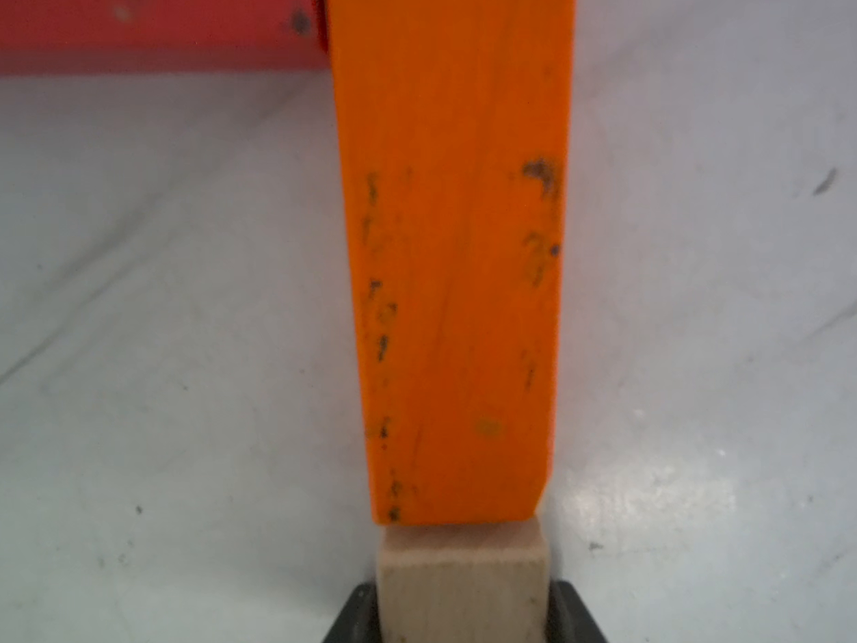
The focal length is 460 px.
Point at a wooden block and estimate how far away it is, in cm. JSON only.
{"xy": [460, 577], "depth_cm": 7.4}
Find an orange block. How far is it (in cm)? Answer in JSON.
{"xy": [455, 207], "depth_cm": 5.7}
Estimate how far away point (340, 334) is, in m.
0.07
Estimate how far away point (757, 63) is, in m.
0.06
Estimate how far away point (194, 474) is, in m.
0.08
